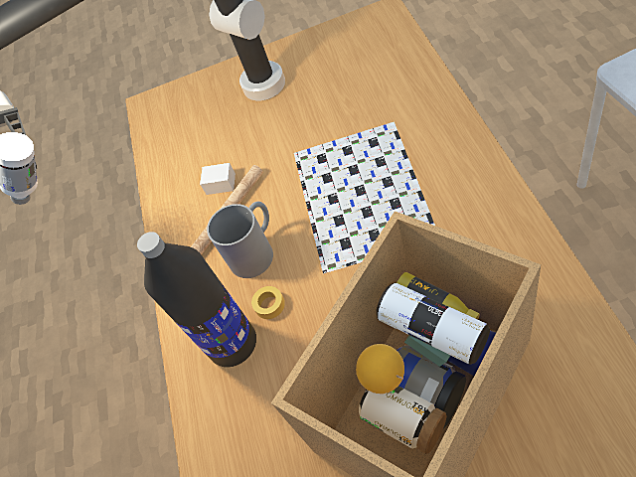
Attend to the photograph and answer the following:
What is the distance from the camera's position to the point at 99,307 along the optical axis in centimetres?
206.0

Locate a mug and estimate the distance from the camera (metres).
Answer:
(246,250), 1.017 metres

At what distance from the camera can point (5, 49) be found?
3.116m

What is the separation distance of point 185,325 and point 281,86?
0.659m

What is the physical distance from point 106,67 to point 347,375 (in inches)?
95.65

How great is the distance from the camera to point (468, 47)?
235.4 centimetres

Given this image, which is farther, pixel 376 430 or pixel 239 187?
pixel 239 187

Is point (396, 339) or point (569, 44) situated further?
point (569, 44)

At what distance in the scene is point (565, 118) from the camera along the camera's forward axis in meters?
2.055

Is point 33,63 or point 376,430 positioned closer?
point 376,430

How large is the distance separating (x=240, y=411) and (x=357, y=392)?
7.30 inches

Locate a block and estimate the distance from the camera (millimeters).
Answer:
(218, 179), 1183 millimeters

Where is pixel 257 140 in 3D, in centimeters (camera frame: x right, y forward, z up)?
(-12.6, 126.9, 20.5)

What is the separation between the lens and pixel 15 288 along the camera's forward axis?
2.193 m

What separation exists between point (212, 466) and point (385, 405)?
0.308 meters

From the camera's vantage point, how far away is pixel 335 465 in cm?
86.8

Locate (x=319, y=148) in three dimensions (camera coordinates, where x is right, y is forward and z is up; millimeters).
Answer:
(3, 1216, 180)

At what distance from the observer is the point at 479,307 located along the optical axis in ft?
2.913

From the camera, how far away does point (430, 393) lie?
0.803 metres
